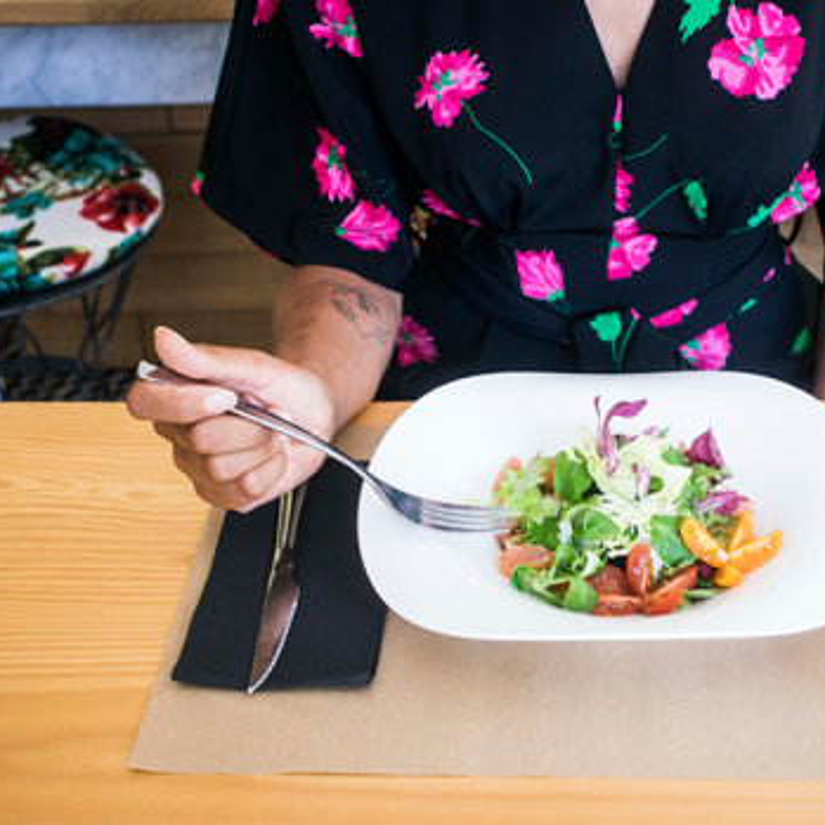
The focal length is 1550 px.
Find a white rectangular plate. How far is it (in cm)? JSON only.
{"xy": [551, 419], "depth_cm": 88.7}
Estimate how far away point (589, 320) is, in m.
1.053
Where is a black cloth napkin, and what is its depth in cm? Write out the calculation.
Pixel: (317, 613)
Edge pixels: (221, 686), (360, 481)
Apparent size = √((360 - 221)² + (686 - 481)²) = 248 px
Physical size ≈ 12.7 cm
Distance = focal length · physical size / apparent size = 1550 · 12.7 / 248 = 79.4 cm
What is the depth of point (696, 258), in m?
1.055
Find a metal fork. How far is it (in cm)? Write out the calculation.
Pixel: (384, 490)
Edge pixels: (138, 362), (507, 528)
Apparent size = √((507 - 138)² + (528 - 362)²) = 405 px
Physical size ≈ 21.2 cm
Distance = focal length · physical size / apparent size = 1550 · 21.2 / 405 = 81.1 cm
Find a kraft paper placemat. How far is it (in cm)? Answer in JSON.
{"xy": [599, 693], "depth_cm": 73.9}
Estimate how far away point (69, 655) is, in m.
0.771
